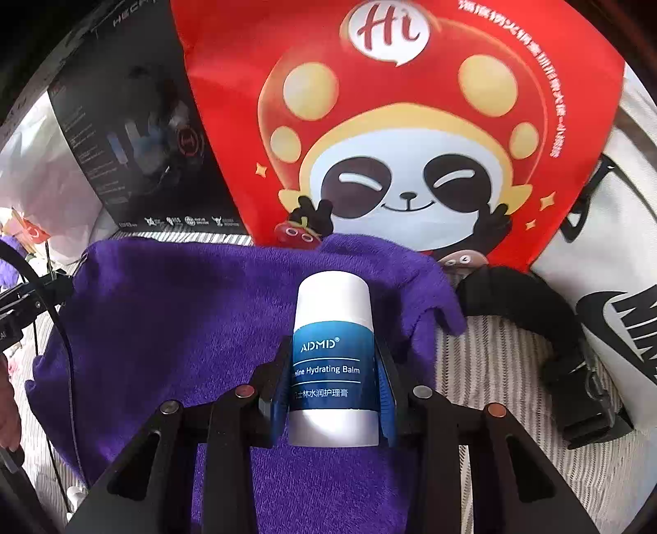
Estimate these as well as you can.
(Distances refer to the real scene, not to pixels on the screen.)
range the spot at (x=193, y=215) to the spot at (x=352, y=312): 183 millimetres.
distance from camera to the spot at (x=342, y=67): 79 millimetres.
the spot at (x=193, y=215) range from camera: 199 millimetres.
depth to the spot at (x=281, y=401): 78 millimetres.
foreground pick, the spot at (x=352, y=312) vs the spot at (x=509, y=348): The spot at (x=352, y=312).
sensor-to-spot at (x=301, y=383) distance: 86 millimetres.
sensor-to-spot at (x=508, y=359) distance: 138 millimetres.
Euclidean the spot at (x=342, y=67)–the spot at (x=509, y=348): 194 millimetres.
